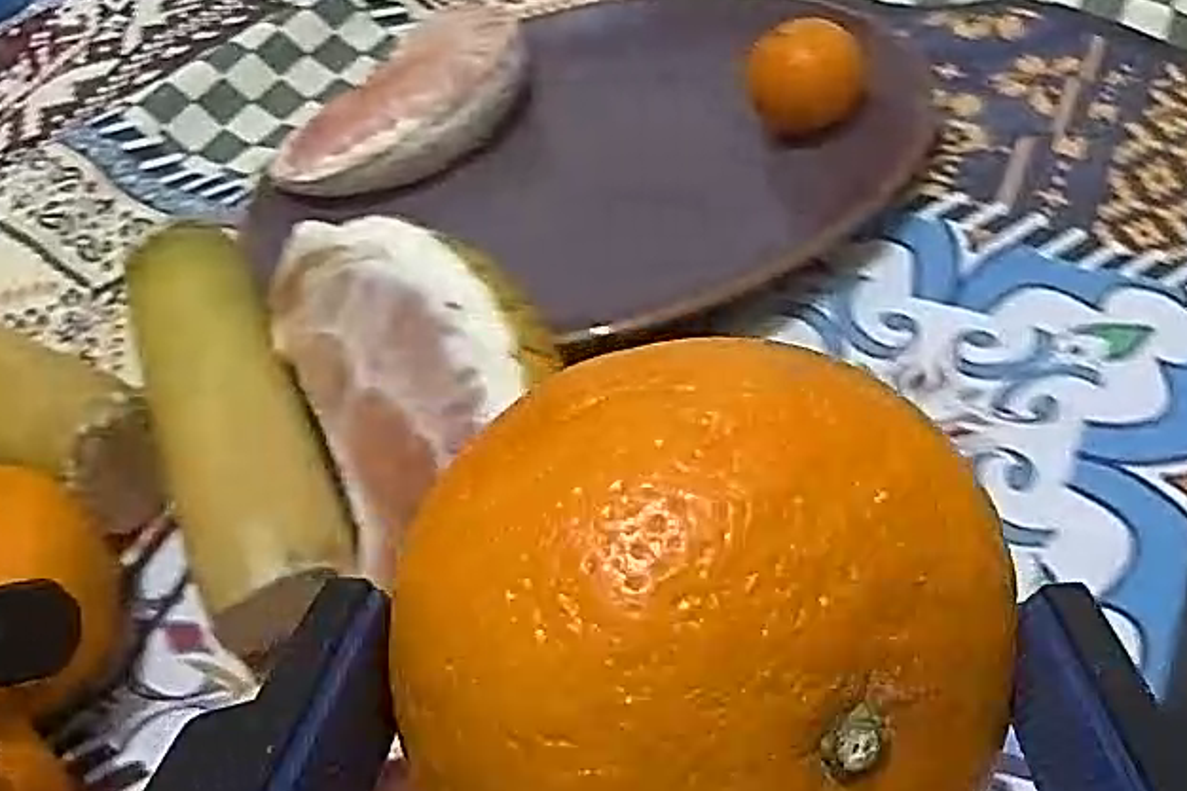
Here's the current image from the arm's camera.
Prompt: Pick the item nearer the photo's right edge: the small orange mandarin @ <808, 67> or the peeled pomelo wedge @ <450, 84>?
Response: the small orange mandarin

Prompt: Moving a pointer leftward across the image, is the peeled pomelo wedge reached after the small orange mandarin @ <808, 67>?
Response: yes

